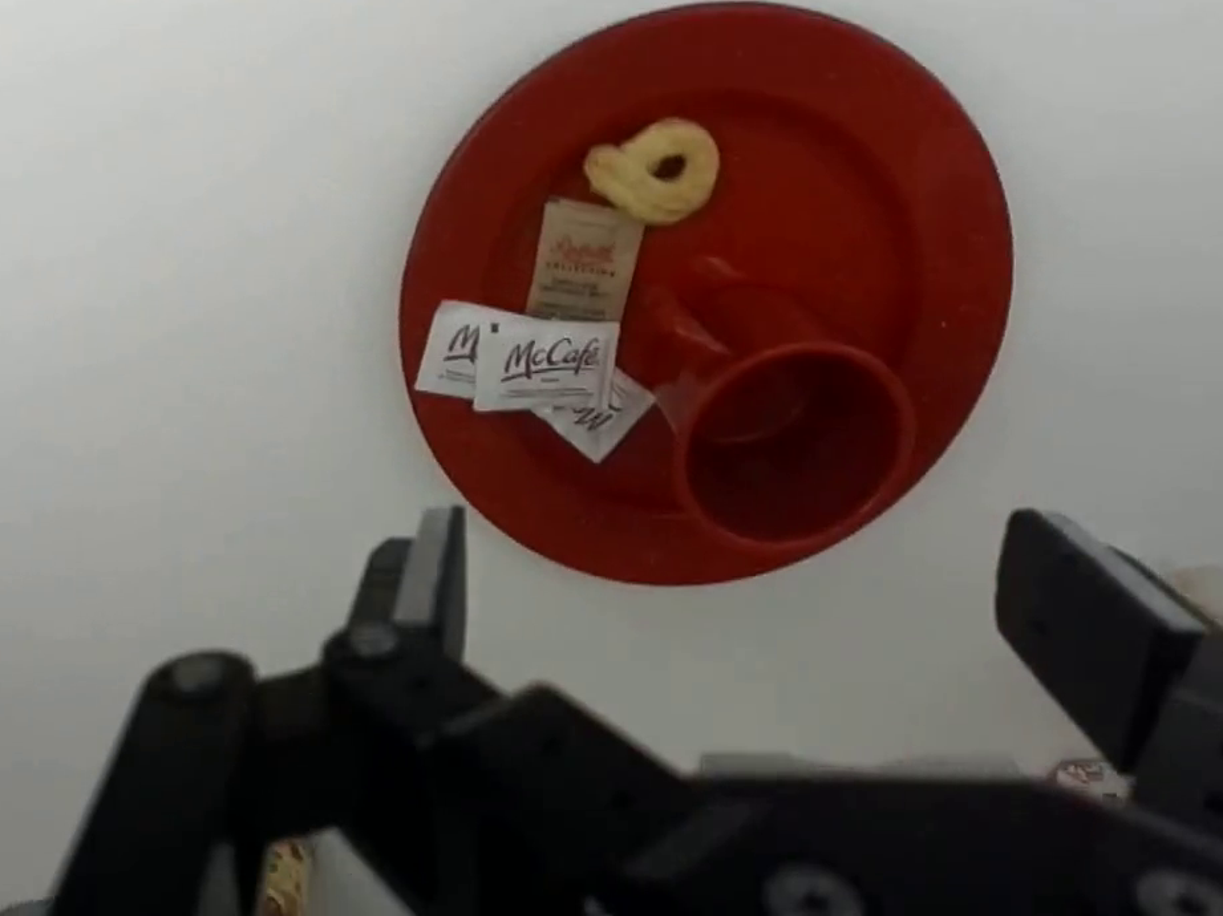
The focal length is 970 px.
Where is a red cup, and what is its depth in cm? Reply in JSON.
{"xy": [789, 424], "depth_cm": 45.3}
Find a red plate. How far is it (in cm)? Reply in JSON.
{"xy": [835, 187], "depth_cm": 40.4}
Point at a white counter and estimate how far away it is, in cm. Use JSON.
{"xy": [93, 291], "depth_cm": 40.8}
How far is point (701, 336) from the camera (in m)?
0.37
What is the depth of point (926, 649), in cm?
52.1
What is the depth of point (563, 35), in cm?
37.5
